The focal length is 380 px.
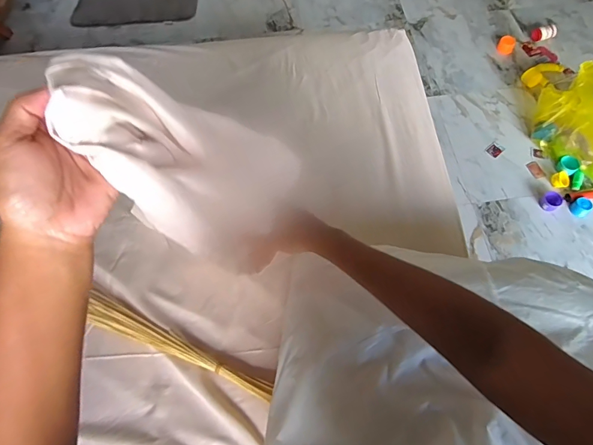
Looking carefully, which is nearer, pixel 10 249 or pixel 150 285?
pixel 10 249

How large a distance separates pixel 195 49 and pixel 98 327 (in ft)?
2.176

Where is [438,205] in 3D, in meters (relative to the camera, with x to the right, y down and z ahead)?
(0.271, -0.034, 0.702)

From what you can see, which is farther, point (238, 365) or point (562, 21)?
point (562, 21)

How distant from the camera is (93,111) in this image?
0.245 m

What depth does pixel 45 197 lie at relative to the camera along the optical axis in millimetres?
249

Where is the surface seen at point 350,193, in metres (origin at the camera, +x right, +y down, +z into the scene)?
(0.101, -0.055, 0.687)

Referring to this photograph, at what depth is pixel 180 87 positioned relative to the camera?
2.719 ft

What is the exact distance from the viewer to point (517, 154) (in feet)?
4.031

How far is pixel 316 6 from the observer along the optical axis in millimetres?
1648

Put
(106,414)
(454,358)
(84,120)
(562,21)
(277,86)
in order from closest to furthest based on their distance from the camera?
(84,120), (454,358), (106,414), (277,86), (562,21)

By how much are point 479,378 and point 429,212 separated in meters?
0.393

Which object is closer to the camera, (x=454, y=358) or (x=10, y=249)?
(x=10, y=249)

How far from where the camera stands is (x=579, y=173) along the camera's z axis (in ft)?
3.717

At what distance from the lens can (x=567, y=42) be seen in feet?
4.699

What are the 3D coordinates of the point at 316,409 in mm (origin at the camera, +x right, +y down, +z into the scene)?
(26, 209, 450)

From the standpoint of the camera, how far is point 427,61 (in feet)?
4.791

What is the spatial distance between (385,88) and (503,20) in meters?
1.094

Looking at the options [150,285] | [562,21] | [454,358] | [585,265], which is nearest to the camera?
[454,358]

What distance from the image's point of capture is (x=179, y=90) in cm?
82.0

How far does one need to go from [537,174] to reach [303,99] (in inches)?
34.72

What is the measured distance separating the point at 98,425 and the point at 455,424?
48.5 centimetres

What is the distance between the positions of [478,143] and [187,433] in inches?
47.05
